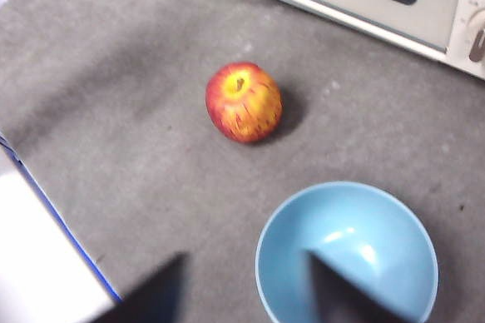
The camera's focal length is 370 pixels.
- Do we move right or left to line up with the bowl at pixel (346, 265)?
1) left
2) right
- 2
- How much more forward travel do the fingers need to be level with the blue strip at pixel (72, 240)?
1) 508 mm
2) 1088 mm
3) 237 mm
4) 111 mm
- 3
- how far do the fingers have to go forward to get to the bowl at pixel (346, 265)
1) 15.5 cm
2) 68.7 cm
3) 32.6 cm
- 1
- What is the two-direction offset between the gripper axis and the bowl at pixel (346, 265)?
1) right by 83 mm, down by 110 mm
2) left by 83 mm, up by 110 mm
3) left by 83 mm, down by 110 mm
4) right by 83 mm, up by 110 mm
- 1
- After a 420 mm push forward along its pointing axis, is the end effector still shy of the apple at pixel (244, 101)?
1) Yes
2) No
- 2
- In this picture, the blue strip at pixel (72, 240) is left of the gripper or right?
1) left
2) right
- 1
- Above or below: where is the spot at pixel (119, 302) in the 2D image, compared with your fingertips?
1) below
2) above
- 1
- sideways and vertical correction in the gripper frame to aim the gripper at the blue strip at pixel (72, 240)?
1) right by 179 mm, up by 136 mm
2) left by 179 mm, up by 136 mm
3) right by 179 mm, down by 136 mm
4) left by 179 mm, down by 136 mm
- 4
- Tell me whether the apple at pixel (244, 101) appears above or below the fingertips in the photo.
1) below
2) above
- 2
